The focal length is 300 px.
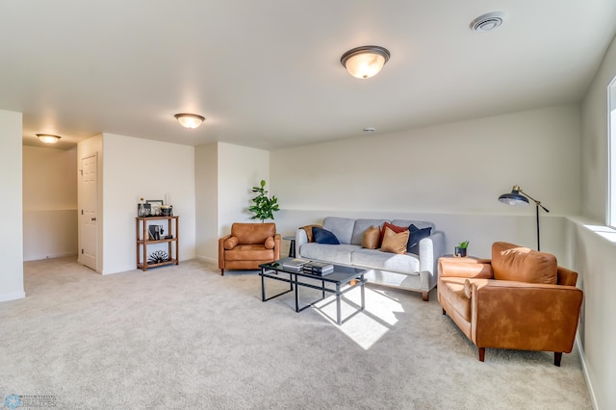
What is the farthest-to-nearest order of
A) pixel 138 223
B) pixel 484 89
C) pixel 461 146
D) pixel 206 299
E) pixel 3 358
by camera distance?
pixel 138 223
pixel 461 146
pixel 206 299
pixel 484 89
pixel 3 358

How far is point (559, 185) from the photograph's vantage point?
3787mm

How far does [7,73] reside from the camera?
2.64 m

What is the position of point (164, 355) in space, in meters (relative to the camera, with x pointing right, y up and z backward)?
(-1.18, -1.23, -2.44)

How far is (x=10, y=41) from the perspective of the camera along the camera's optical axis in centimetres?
211

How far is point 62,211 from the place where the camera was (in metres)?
6.75

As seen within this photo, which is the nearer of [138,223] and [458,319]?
[458,319]

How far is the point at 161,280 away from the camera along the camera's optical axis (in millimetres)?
4629

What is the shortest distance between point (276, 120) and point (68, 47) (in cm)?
247

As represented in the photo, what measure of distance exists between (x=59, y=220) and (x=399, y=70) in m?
7.72

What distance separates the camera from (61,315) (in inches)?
129

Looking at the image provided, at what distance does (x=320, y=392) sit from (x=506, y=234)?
341 cm

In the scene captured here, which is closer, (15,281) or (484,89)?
(484,89)

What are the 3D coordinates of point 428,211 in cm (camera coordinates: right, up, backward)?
(194, -10, -479)

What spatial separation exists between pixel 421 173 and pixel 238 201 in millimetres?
3565

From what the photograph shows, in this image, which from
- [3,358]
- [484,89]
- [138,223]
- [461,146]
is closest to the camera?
[3,358]

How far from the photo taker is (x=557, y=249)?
3.72 metres

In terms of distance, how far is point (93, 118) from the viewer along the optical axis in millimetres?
4117

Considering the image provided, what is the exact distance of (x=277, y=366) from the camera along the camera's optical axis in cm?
228

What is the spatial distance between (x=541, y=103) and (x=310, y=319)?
375cm

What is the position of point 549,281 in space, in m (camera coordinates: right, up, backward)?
(1.89, -0.60, -2.34)

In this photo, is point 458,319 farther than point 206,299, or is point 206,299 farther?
point 206,299

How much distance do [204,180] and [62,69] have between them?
3.55 meters
